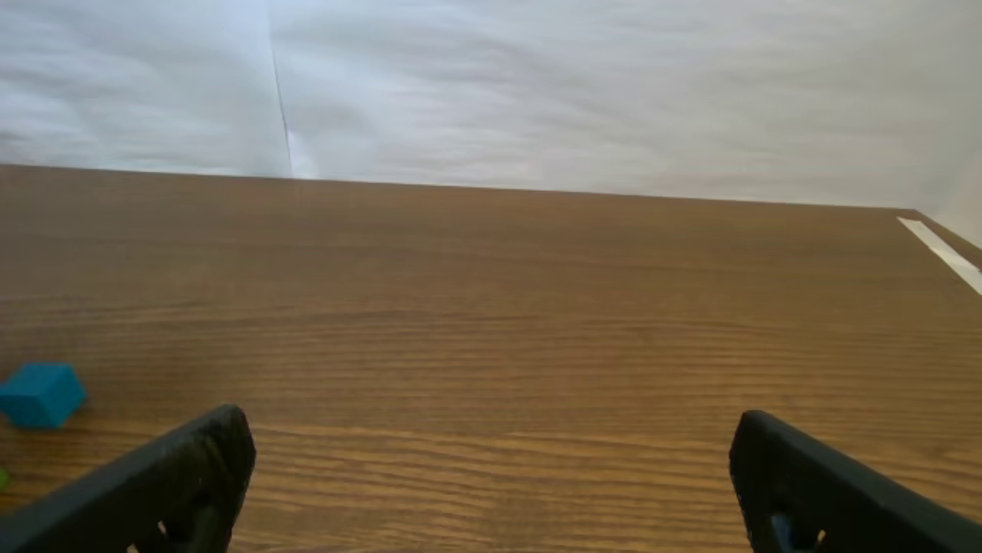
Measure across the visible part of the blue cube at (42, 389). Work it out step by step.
Physical size ≈ 3.8 cm
Edges: (42, 363), (42, 427)
Size in pixels = 427 - 363 = 64 px
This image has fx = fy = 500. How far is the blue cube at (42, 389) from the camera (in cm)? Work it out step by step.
Distance from the camera = focal length · physical size / size in pixels = 500 · 3.8 / 64 = 29.7 cm
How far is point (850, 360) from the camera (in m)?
0.39
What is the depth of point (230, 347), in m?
0.37
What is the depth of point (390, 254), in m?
0.49
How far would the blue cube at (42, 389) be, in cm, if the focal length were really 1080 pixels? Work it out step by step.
Distance from the camera = focal length · physical size / size in pixels = 1080 · 3.8 / 64 = 64.1 cm
